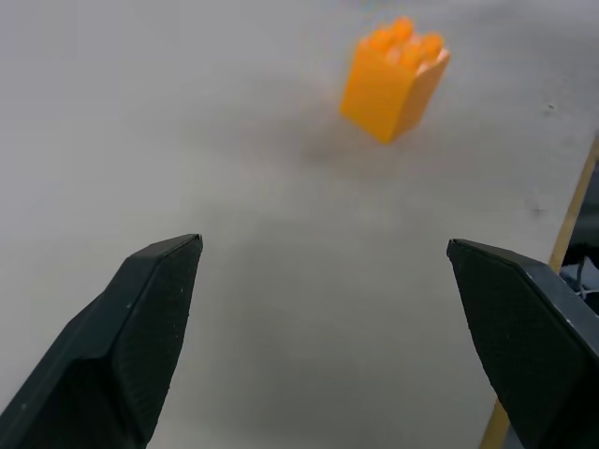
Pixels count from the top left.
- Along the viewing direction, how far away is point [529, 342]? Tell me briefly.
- Relative to the camera, point [529, 342] sits at a depth of 7.0 centimeters.
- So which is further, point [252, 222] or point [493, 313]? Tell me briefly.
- When point [252, 222] and point [493, 313] are compared by camera distance, the farther is point [252, 222].
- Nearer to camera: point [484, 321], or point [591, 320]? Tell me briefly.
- Of point [484, 321] and point [591, 320], the camera is closer to point [591, 320].
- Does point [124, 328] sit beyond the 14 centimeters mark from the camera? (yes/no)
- no
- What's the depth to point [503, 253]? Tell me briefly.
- The range from the camera to point [503, 253] is 8.1 centimeters.
